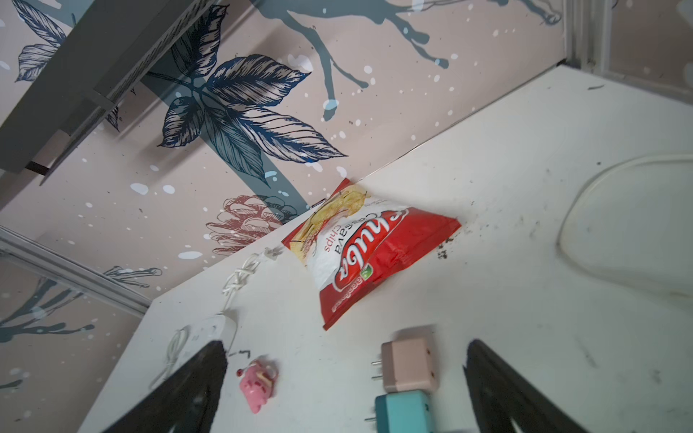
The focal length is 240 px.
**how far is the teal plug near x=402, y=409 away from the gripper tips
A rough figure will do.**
Approximately 0.16 m.

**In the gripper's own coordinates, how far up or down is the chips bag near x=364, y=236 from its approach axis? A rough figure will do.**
0.08 m down.

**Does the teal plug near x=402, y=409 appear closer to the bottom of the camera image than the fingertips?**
Yes.

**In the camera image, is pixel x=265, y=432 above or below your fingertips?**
Below.

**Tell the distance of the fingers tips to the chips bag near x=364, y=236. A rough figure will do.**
0.22 m.

